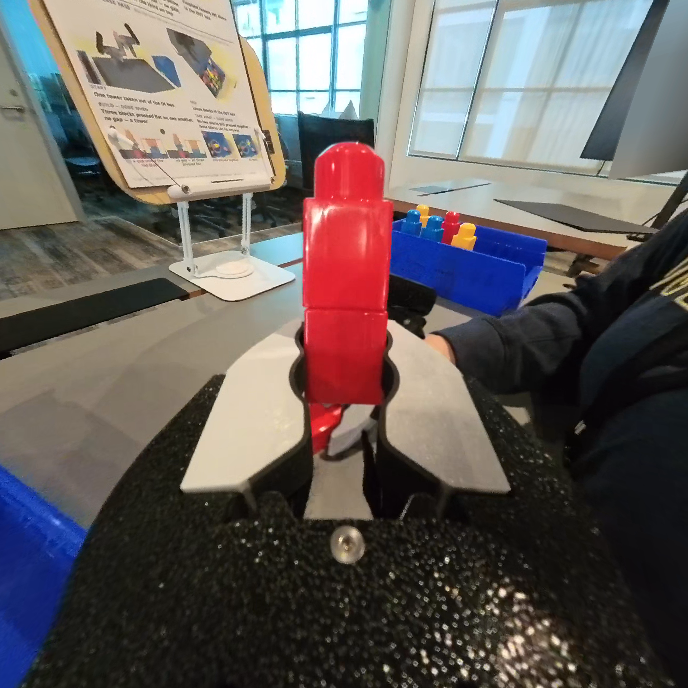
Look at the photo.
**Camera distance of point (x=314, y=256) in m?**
In camera coordinates, point (x=314, y=256) has a depth of 0.10 m.

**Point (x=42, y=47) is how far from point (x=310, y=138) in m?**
The distance of point (x=310, y=138) from point (x=42, y=47) is about 3.07 m.

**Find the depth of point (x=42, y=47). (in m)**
Looking through the camera, point (x=42, y=47) is about 2.50 m away.

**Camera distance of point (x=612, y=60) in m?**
The camera is separated from point (x=612, y=60) by 2.70 m.

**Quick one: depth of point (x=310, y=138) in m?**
The photo places point (x=310, y=138) at a depth of 1.45 m.

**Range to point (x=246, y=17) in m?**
From the lens, point (x=246, y=17) is about 4.42 m away.

